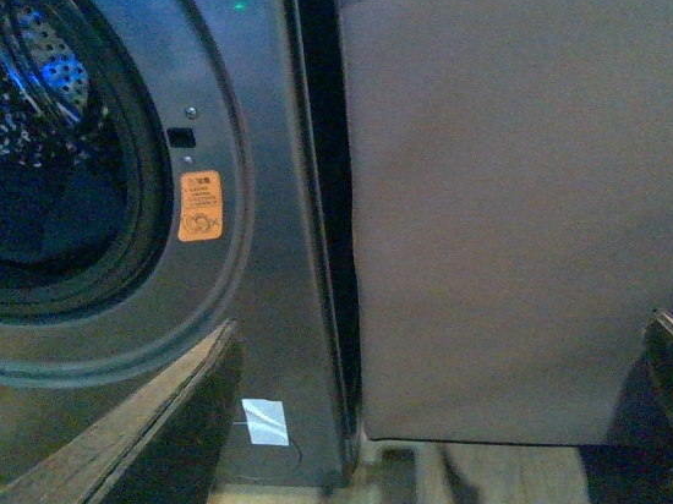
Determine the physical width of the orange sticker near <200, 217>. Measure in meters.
0.031 m
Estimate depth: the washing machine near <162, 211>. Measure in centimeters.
36.4 cm
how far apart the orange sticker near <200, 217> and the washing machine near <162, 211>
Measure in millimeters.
34 mm
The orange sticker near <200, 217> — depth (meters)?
0.354 m
